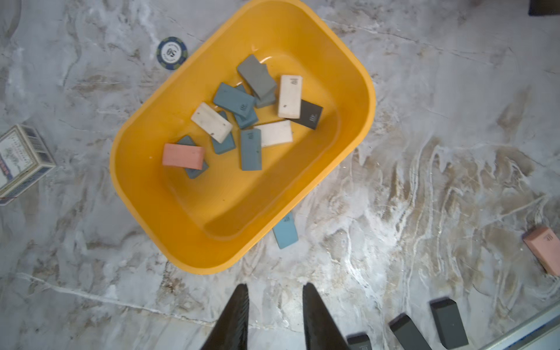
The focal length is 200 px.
Q1. Work out whether the spot at column 53, row 45 or the spot at column 339, row 153 is the more distant one.
A1. The spot at column 53, row 45 lies farther out.

Q2. Work out whether the spot at column 200, row 32 or the spot at column 166, row 97 is the more distant one.
A2. The spot at column 200, row 32 lies farther out.

Q3. What's the 3D distance the spot at column 509, row 291 to the spot at column 339, row 153? [centimetres]
A3. About 26.0 cm apart.

